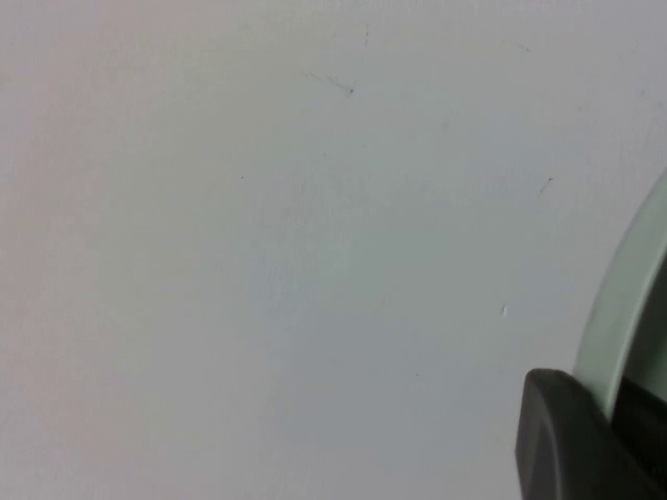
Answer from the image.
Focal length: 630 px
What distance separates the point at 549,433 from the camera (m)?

Roughly 0.093 m from the viewpoint.

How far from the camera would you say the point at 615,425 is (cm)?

The point at 615,425 sits about 9.3 cm away.

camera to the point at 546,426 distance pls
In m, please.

0.095 m or so.

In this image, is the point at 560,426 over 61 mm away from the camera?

Yes

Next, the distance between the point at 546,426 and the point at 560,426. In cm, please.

~0.6 cm

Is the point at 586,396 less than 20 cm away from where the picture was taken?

Yes

